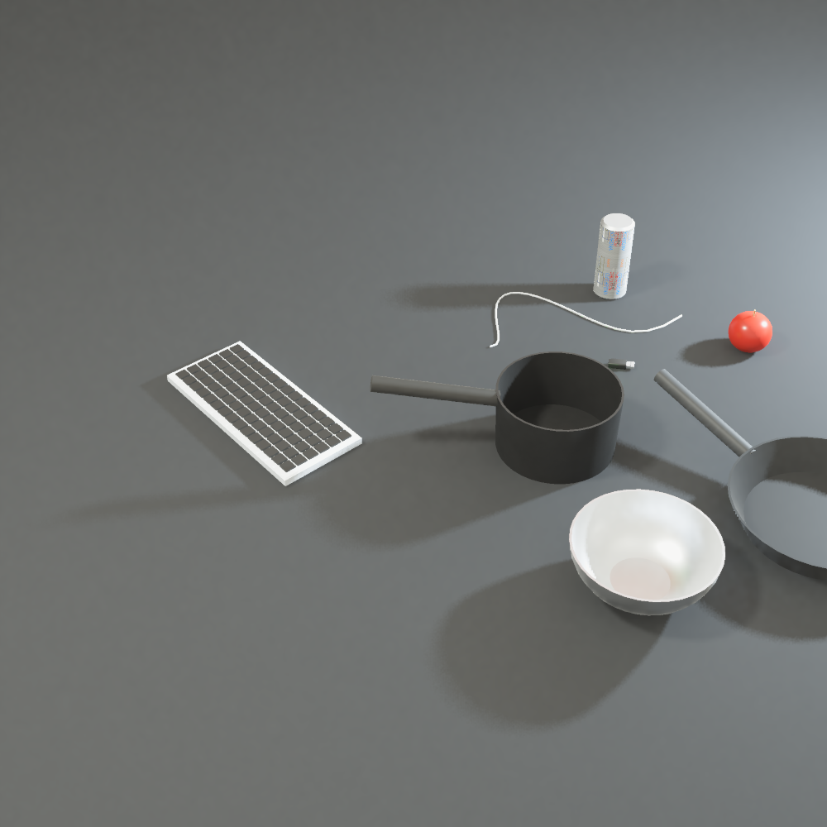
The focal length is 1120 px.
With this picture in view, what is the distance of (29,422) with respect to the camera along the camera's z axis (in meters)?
1.597

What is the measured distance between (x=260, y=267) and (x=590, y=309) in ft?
1.842

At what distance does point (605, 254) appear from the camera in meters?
1.760

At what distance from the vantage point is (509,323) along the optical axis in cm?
176.6

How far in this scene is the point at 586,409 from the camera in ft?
5.212

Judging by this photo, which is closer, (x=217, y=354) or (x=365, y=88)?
(x=217, y=354)

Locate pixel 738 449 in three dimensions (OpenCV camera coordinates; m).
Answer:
(0.429, 0.047, 1.472)

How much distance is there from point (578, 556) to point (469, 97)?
136.9 centimetres

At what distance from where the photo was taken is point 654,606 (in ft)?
4.088

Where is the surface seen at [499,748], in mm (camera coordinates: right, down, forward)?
(91, 354, 1178)

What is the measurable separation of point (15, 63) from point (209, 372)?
1347mm

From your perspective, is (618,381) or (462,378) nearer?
(618,381)

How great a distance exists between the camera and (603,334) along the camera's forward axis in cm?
174.1

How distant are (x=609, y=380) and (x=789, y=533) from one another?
0.308 metres

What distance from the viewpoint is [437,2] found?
9.346 feet

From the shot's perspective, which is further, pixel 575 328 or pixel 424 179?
pixel 424 179

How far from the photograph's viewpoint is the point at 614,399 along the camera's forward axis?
152.3cm
